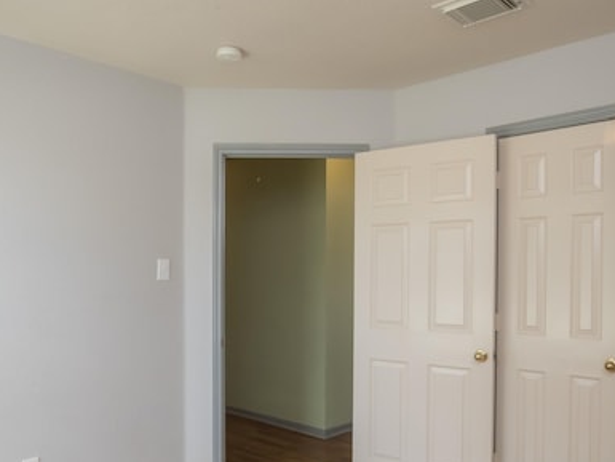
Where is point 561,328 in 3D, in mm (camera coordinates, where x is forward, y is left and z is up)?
(2751, -1234, -481)

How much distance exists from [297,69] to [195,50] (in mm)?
581

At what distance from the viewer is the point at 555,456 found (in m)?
2.74

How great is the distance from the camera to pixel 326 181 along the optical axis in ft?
14.7

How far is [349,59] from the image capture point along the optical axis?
2964 millimetres

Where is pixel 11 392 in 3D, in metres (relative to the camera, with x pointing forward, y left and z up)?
(2.52, 1.42, -0.78)

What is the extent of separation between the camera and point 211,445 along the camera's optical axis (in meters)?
3.24

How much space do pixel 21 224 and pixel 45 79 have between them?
745 mm

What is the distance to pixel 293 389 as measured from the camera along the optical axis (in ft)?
15.1

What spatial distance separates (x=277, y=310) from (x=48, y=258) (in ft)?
7.82

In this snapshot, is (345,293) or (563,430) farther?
(345,293)

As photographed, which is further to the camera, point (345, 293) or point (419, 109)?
point (345, 293)

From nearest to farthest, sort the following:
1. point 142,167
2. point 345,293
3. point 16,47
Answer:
point 16,47 < point 142,167 < point 345,293

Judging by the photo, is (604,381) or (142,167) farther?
(142,167)

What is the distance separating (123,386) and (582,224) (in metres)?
2.51

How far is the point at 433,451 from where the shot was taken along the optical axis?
2987 millimetres

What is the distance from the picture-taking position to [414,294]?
3086 millimetres

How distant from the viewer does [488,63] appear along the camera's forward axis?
3.12 meters

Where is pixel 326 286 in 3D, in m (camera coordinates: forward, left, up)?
(4.44, -0.15, -0.46)

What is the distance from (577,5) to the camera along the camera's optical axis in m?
2.46

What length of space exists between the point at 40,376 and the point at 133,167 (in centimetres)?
123

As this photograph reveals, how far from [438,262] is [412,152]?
0.63 m

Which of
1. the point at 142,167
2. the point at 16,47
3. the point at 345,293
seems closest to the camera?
the point at 16,47
